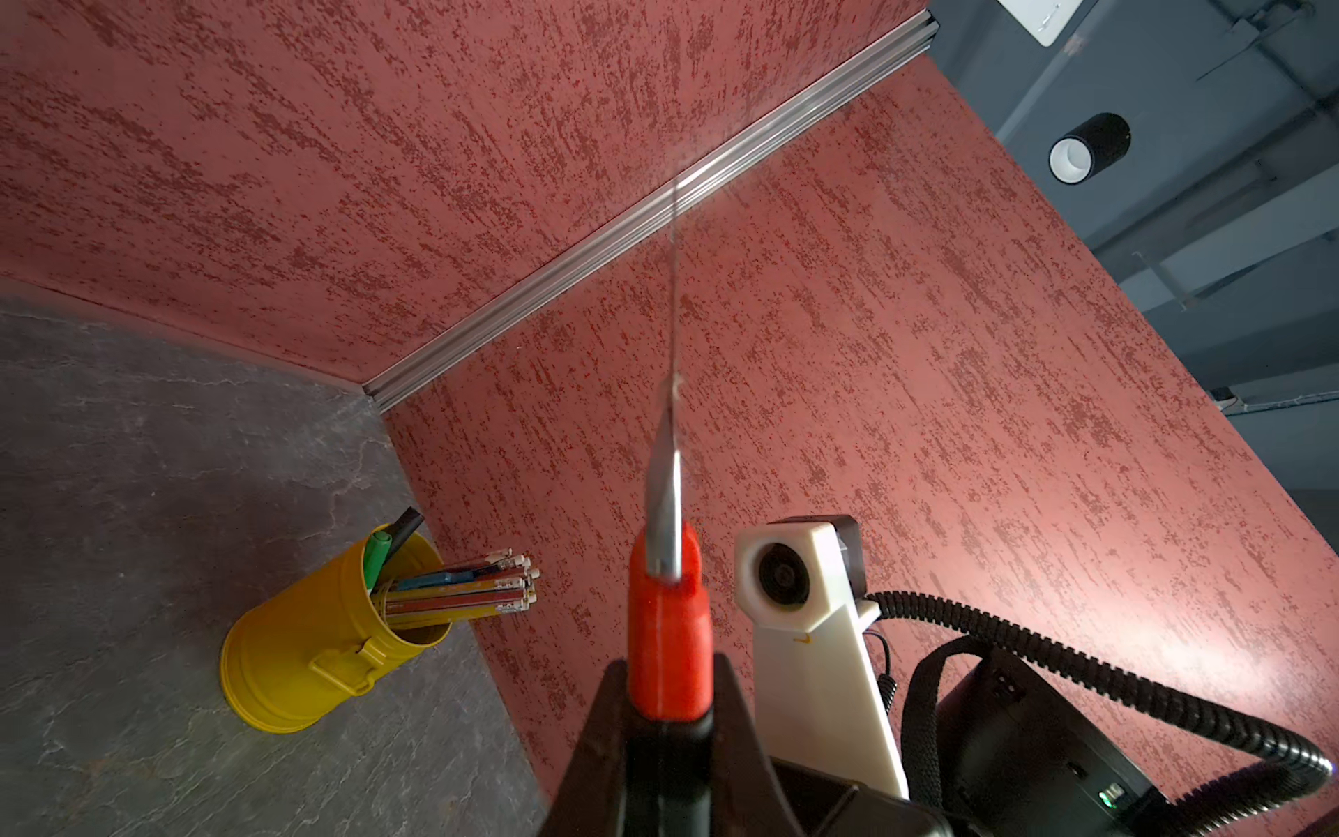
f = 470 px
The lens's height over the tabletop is 345 millimeters.
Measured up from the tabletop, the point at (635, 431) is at 284 millimeters.
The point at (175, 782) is 0 millimeters above the tabletop.
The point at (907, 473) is 564 millimeters above the tabletop.
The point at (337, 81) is 252 millimeters above the tabletop.
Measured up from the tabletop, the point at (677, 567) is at 334 millimeters.
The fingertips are 316 millimeters off the tabletop.
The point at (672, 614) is 330 millimeters above the tabletop.
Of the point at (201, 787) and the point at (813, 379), the point at (201, 787) is lower.
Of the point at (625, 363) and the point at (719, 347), the point at (625, 363) is lower.
